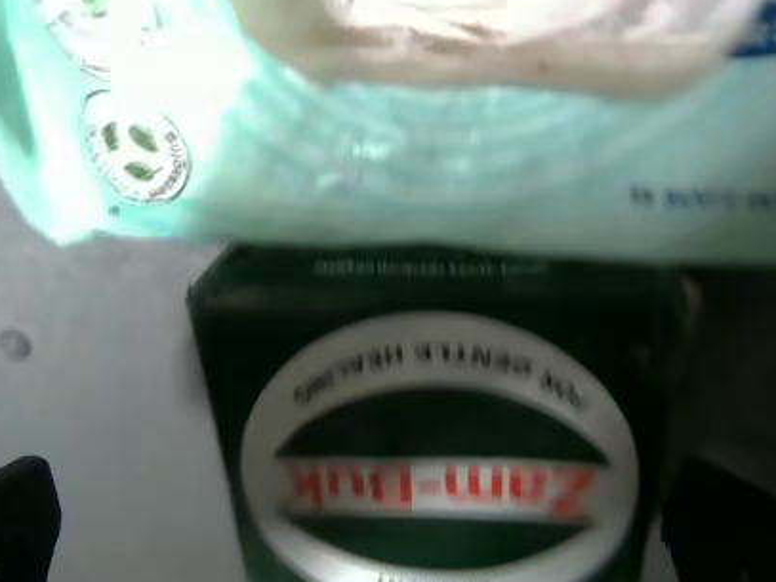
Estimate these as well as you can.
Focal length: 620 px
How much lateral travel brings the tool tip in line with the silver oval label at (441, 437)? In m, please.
0.012 meters to the right
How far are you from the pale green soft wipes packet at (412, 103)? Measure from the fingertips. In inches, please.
2.4 inches
